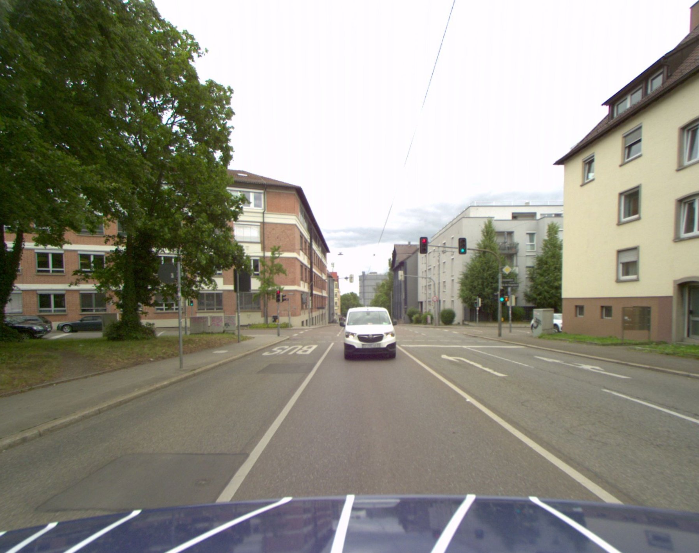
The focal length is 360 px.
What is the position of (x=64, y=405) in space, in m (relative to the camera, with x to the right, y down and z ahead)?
(-5.20, 2.36, 6.29)

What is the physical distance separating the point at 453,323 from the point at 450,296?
23.5ft

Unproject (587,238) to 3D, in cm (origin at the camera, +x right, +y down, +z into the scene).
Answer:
(1379, -213, 2103)

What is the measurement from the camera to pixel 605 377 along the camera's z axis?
9404 millimetres

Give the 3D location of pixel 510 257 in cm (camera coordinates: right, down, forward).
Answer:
(2015, -222, 4518)

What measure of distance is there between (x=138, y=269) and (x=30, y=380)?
896cm

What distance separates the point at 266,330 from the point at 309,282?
19.4 meters

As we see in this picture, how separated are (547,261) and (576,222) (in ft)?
61.7

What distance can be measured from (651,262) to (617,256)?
6.91ft

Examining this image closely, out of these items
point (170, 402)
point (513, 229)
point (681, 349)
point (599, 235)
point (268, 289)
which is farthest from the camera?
point (513, 229)

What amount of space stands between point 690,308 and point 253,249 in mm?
35061

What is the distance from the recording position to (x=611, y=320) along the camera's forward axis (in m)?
18.9

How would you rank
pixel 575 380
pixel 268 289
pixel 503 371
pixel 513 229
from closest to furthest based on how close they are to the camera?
pixel 575 380 < pixel 503 371 < pixel 268 289 < pixel 513 229

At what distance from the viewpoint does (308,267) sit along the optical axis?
5142 cm

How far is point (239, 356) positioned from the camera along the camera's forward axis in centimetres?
1360

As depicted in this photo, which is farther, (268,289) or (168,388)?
(268,289)

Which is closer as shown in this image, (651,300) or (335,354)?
(335,354)

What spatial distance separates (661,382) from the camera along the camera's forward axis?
8638 mm

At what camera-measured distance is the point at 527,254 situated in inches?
1741

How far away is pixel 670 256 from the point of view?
15.4 m

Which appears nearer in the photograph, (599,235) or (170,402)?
(170,402)

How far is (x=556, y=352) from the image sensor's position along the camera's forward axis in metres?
14.7

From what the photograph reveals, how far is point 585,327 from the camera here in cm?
2066
